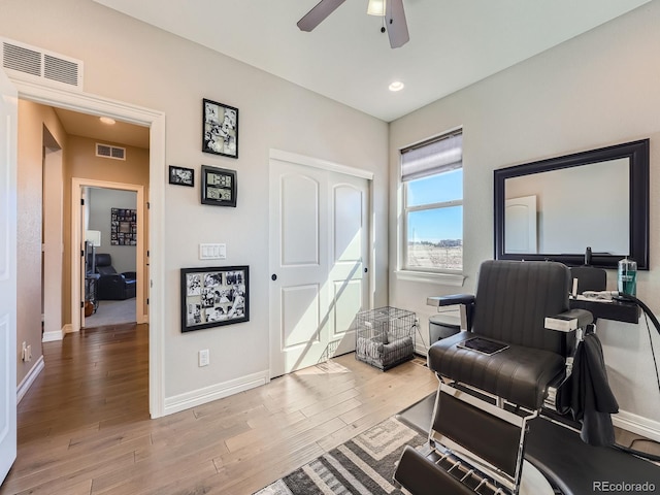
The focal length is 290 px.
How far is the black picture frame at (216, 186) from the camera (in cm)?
229.7
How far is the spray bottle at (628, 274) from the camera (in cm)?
177.4
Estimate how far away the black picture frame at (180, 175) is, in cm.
215.4
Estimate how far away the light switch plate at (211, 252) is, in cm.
230.1
